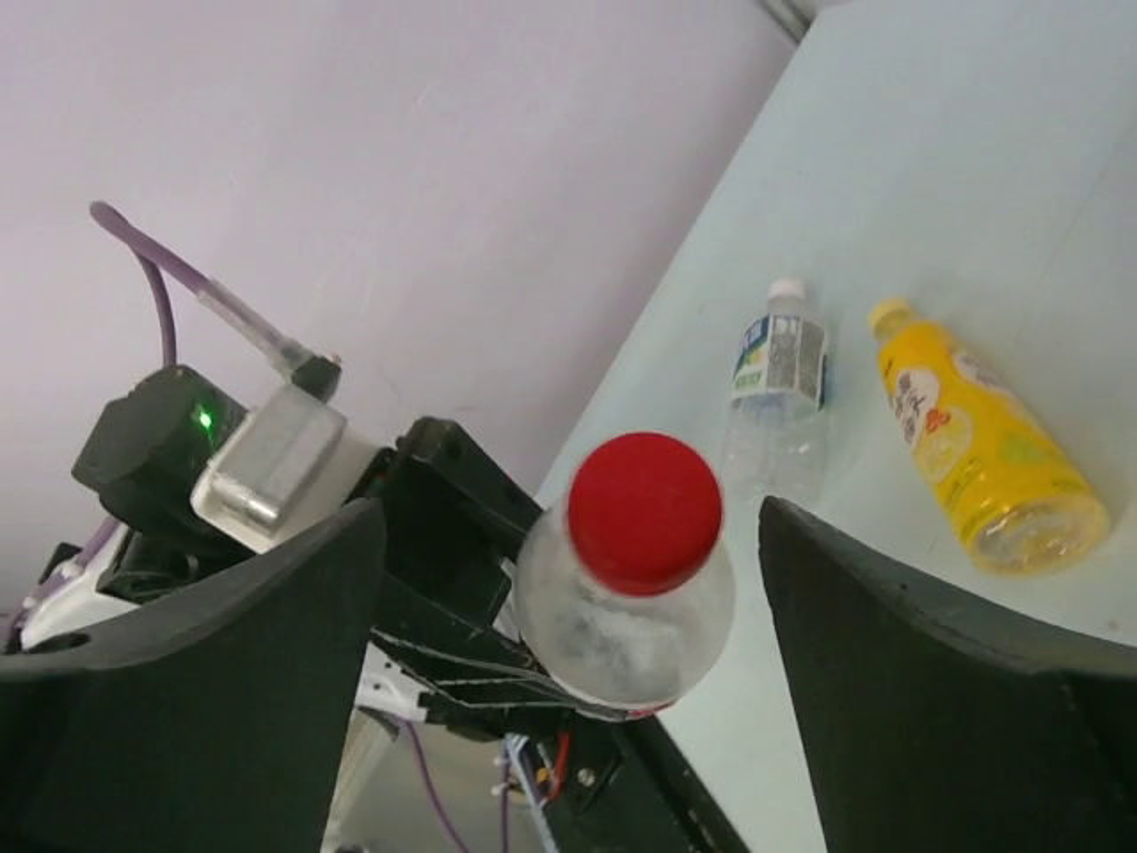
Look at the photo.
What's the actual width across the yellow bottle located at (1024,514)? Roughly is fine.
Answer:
65 mm
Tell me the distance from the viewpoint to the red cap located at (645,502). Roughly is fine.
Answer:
154 mm
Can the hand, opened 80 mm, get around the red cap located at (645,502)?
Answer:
yep
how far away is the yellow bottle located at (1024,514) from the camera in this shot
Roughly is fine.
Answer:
346 mm
